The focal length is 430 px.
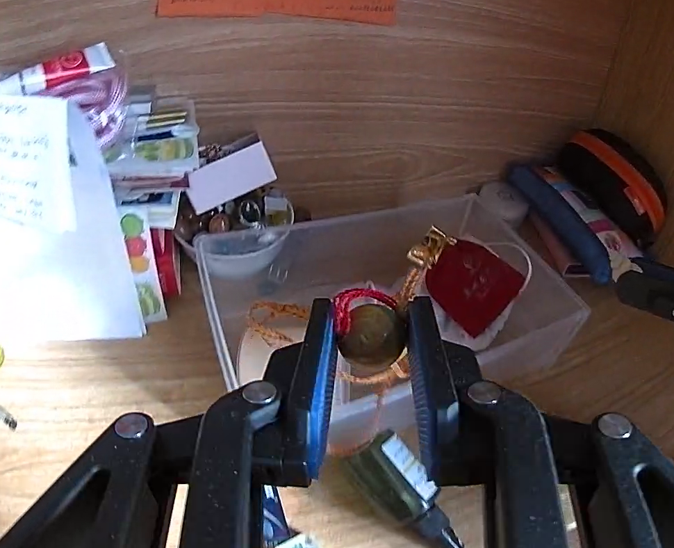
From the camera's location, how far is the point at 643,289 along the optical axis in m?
0.181

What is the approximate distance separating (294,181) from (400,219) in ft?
0.409

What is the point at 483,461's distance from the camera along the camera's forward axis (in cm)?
7.1

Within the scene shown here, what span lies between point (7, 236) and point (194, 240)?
14.4 cm

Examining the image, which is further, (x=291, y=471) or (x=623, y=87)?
(x=623, y=87)

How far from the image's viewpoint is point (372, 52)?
35.3 centimetres

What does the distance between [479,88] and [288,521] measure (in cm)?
43.6

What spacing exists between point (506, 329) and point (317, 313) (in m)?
0.300

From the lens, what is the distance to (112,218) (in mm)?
250

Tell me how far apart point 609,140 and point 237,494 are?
0.519 metres

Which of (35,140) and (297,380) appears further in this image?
(35,140)

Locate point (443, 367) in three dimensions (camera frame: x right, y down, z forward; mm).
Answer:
(23, 21, 90)

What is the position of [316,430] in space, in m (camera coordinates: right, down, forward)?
(-0.004, 0.031, 0.081)

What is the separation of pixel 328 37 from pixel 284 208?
0.156 meters

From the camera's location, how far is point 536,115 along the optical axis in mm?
455

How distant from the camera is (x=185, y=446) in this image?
7.7cm

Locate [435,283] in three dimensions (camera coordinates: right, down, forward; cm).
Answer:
(7.6, 0.8, 32.6)

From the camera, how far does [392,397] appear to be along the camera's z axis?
0.764 feet

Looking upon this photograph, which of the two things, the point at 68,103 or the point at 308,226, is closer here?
the point at 68,103

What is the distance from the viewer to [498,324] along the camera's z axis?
1.118 ft

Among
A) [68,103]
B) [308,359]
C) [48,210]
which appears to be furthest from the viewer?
[48,210]

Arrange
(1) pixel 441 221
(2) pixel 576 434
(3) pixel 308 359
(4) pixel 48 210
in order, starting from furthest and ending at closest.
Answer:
(1) pixel 441 221
(4) pixel 48 210
(3) pixel 308 359
(2) pixel 576 434

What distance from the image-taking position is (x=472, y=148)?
18.30 inches
